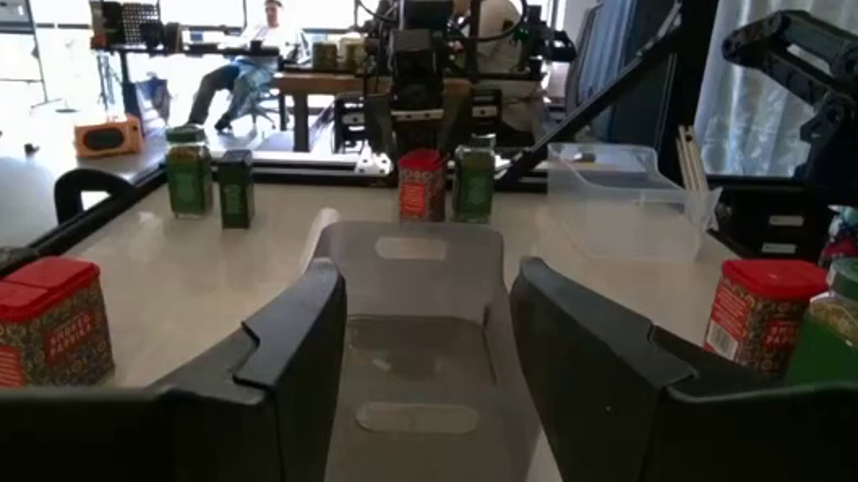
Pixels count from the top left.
**Question:** Which side should I shove the green-lidded spice jar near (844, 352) from, left or right, so it slides out of the frame across the closer side edge?
A) left
B) right
**Answer:** A) left

**Question:** Would you disagree or agree that, from the camera's view, the green-lidded spice jar is not on the gripper's right?
A) disagree
B) agree
**Answer:** A) disagree

